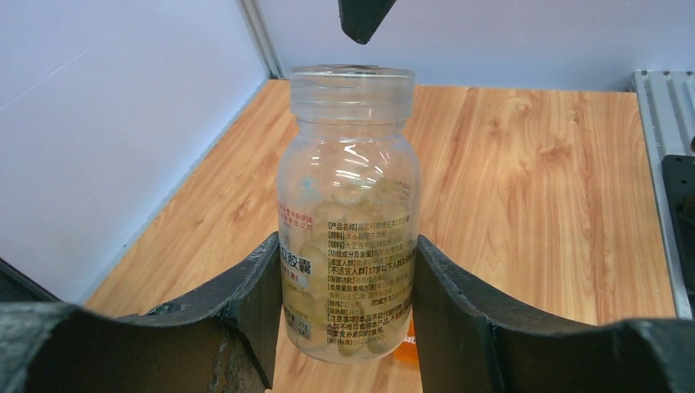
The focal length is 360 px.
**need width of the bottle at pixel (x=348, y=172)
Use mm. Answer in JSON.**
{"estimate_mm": 45}

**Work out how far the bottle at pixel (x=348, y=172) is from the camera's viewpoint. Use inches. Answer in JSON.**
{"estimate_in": 4.0}

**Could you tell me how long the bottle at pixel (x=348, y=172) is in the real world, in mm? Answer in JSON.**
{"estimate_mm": 95}

